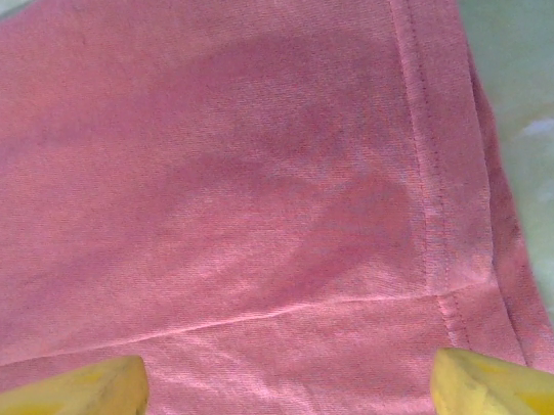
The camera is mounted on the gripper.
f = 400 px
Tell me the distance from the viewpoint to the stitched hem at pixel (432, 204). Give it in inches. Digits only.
5.3
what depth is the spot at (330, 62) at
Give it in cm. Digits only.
13.8
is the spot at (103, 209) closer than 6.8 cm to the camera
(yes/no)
no
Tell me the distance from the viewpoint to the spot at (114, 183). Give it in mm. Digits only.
157
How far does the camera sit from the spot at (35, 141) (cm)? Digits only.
16.1
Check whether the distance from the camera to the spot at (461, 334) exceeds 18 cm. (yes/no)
no
